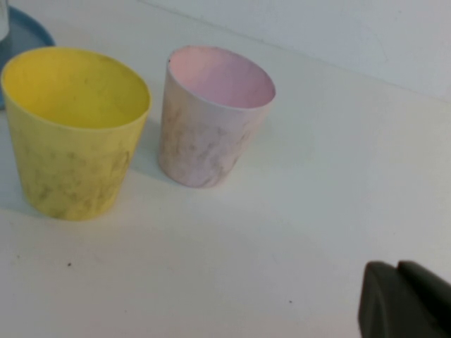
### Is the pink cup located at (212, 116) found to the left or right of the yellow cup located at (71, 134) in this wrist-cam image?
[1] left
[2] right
[2] right

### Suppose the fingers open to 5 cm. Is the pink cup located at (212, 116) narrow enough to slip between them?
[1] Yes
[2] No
[2] No

